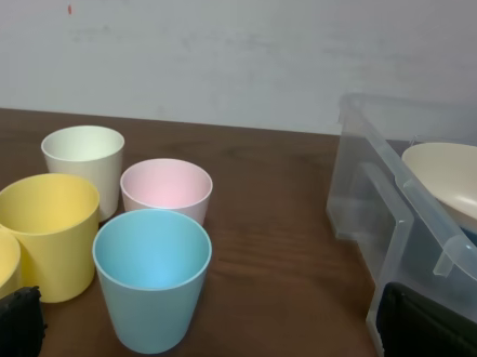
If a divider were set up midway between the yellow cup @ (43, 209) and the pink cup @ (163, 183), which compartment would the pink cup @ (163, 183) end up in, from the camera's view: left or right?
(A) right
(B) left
A
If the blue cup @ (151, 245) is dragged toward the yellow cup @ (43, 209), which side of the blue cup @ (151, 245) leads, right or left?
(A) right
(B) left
B
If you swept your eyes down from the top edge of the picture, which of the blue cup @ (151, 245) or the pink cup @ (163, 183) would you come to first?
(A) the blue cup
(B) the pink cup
B
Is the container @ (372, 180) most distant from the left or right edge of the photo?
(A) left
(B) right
A
